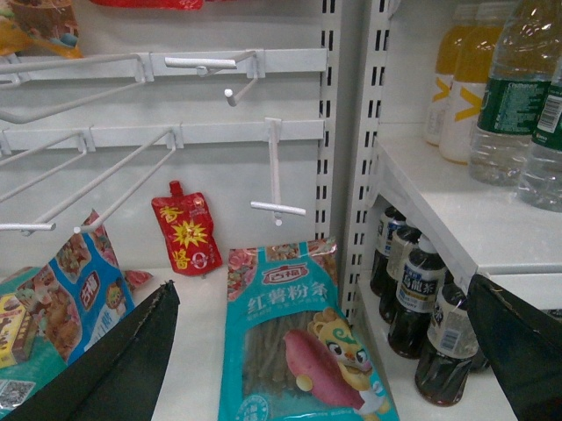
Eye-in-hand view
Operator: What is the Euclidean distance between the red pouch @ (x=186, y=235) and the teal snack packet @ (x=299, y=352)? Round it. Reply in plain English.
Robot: A string stretched from the red pouch @ (x=186, y=235) to the teal snack packet @ (x=299, y=352) would measure 12 inches.
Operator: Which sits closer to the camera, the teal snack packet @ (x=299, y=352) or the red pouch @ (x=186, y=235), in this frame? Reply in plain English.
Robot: Out of the teal snack packet @ (x=299, y=352) and the red pouch @ (x=186, y=235), closest to the camera is the teal snack packet.
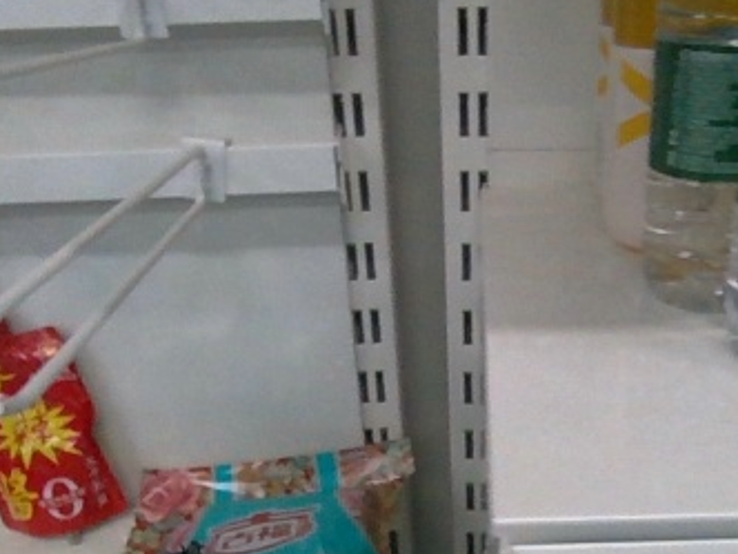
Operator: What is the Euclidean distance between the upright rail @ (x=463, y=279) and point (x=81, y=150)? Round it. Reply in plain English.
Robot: A string stretched from the upright rail @ (x=463, y=279) to point (x=81, y=150) would measure 10 inches.
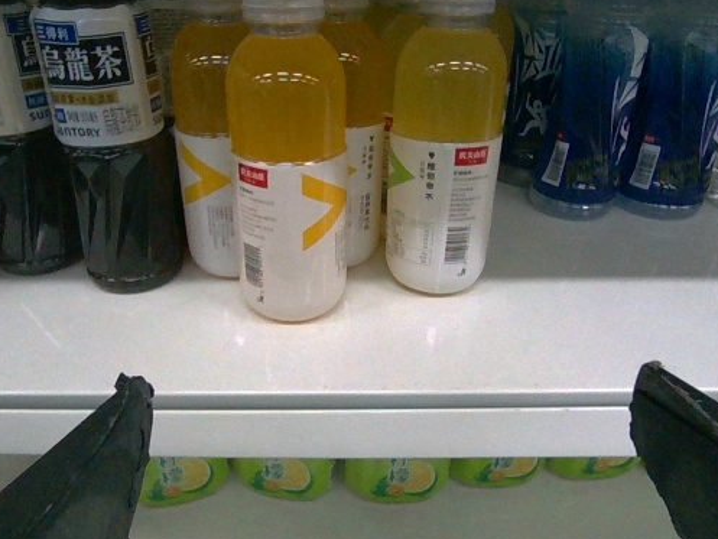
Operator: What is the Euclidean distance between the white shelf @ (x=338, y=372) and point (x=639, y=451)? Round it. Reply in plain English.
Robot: A string stretched from the white shelf @ (x=338, y=372) to point (x=639, y=451) would measure 9 inches.
